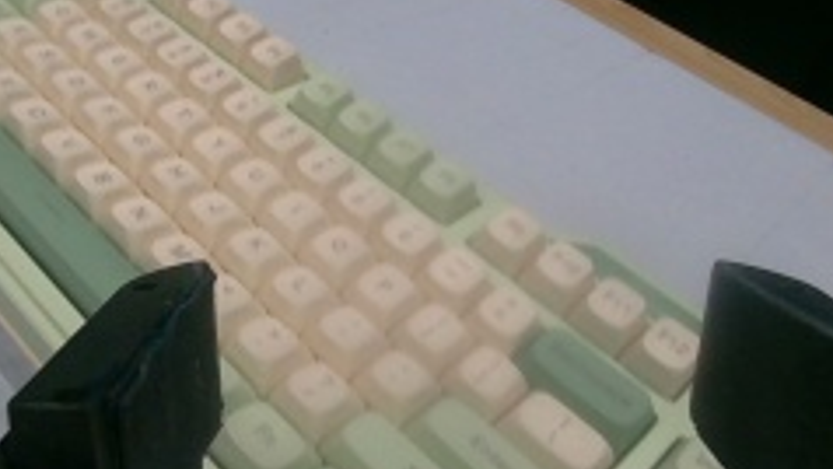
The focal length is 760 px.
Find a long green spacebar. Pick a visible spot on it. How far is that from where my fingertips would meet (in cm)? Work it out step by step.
Where the fingertips would meet: at (457, 335), depth ≈ 11.2 cm
Long green spacebar: at (40, 215), depth ≈ 20.8 cm
Ahead = object depth - fingertip depth = 20.8 - 11.2 = 9.6 cm
Right of the fingertips ≈ -10.7 cm
Down from the fingertips ≈ -2.7 cm
Distance = √(ahead² + right² + down²) = √(9.6² + (-10.7)² + (-2.7)²) = 14.6 cm
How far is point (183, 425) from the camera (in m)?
0.085
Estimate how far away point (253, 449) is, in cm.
17.0
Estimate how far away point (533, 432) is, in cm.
18.7
